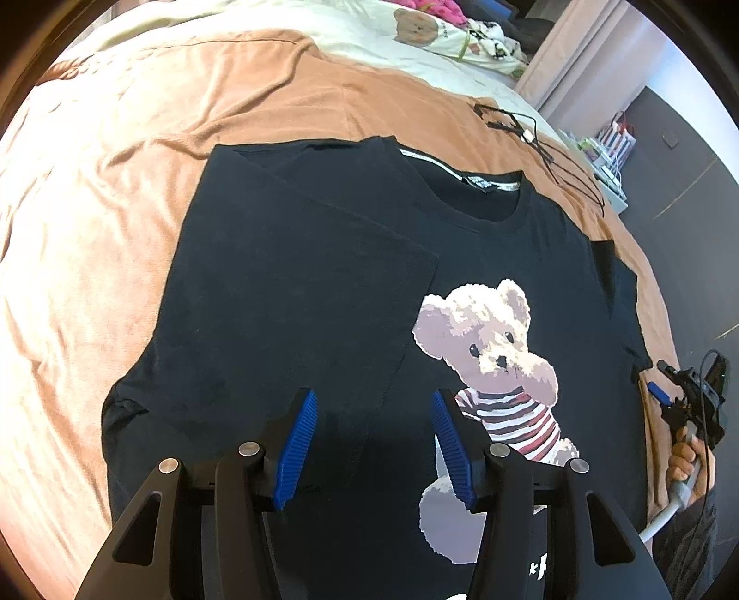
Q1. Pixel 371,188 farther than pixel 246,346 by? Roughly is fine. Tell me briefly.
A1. Looks like 0.07 m.

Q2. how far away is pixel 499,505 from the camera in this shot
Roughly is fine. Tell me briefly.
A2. Looks like 0.05 m.

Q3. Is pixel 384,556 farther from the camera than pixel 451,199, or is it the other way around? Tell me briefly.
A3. pixel 451,199

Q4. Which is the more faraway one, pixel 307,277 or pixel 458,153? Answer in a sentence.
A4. It would be pixel 458,153.

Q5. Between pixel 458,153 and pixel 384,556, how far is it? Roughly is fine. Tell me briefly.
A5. Roughly 0.40 m.

